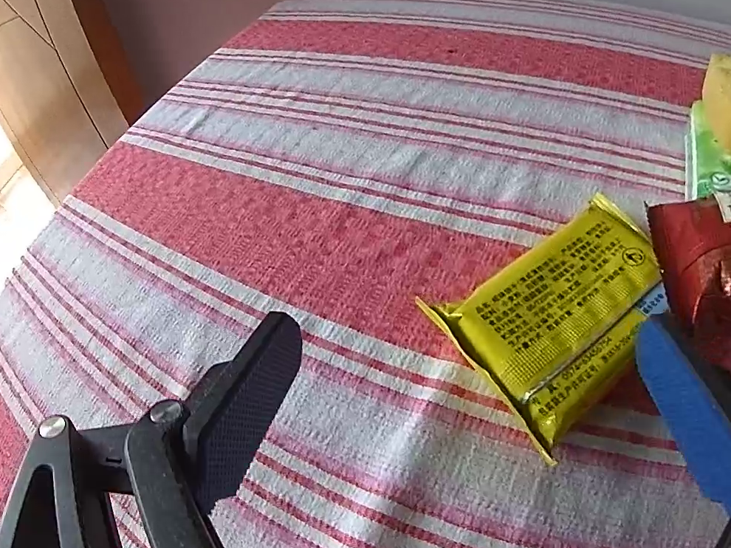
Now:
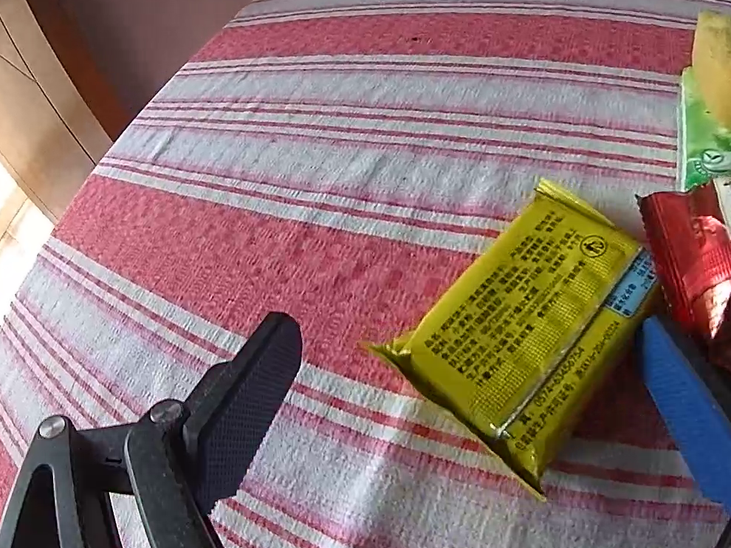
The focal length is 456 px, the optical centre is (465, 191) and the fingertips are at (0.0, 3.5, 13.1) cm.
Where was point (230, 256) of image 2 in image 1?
[270, 228]
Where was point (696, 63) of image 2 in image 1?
[706, 97]
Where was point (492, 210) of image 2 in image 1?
[524, 206]
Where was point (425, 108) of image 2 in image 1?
[462, 113]
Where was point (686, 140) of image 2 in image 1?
[696, 164]
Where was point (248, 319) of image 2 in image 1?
[289, 285]
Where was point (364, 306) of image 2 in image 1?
[405, 280]
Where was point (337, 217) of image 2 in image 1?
[379, 201]
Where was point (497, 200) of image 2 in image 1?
[528, 198]
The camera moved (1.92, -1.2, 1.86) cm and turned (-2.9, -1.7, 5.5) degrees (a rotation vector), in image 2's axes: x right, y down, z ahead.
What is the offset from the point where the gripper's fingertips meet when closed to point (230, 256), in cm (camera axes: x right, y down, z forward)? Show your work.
In image 1: (270, 228)
Lens distortion: too large to triangulate
Depth ≈ 16.3 cm
Right of the camera ≈ -9.4 cm
Down from the camera ≈ 2.6 cm
From the fingertips = (right, down, depth) − fingertips = (-9.4, 2.6, 16.3) − (0.0, 3.5, 13.1) = (-9.4, -0.9, 3.2) cm
Between the fingers? no
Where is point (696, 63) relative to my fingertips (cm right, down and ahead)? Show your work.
In image 1: (706, 97)
Lens distortion: too large to triangulate
Depth ≈ 13.8 cm
Right of the camera ≈ 8.0 cm
Down from the camera ≈ -4.4 cm
From the fingertips = (right, down, depth) − fingertips = (8.0, -4.4, 13.8) − (0.0, 3.5, 13.1) = (8.0, -7.9, 0.7) cm
Between the fingers? no
